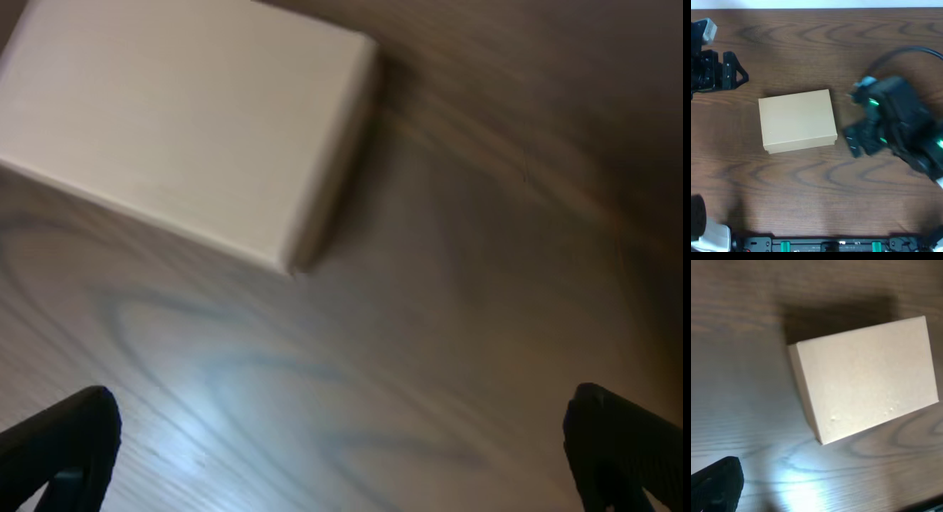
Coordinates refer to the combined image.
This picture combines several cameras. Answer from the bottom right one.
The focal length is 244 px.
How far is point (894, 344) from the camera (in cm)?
34.1
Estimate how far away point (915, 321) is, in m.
0.351
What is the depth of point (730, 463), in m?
0.095
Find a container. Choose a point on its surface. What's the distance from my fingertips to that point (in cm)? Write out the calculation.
Where the fingertips would meet: pixel (849, 471), depth: about 9.5 cm
Container: pixel (865, 378), depth: about 32.9 cm
Ahead = object depth - fingertip depth = 32.9 - 9.5 = 23.4 cm
Right of the fingertips: about 1.9 cm
Down from the fingertips: about -4.3 cm
Distance = sqrt(ahead^2 + right^2 + down^2) = sqrt(23.4^2 + 1.9^2 + (-4.3)^2) = 23.9 cm
